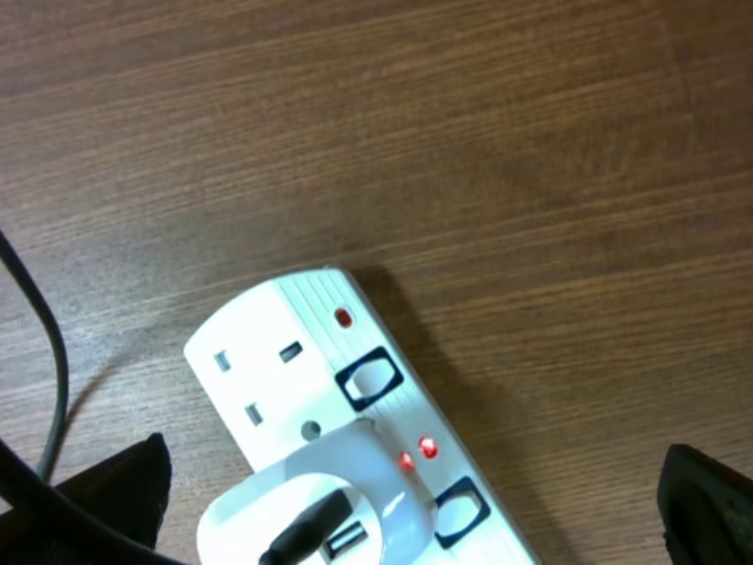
How far the fingers are from the red light located at x=429, y=448?
A. 12.8 centimetres B. 8.4 centimetres
-> B.
